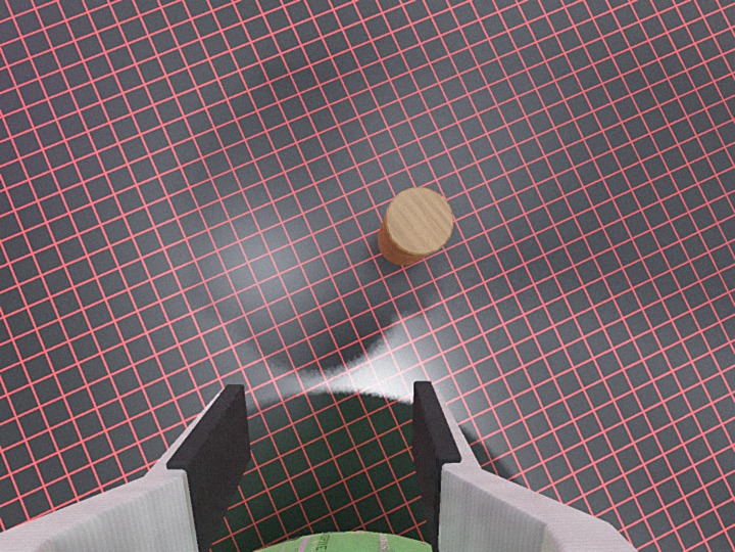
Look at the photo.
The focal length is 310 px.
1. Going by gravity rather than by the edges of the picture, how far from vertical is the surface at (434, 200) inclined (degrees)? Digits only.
90
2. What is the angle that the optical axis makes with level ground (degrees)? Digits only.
86
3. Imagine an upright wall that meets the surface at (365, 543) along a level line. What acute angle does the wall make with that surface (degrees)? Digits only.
20
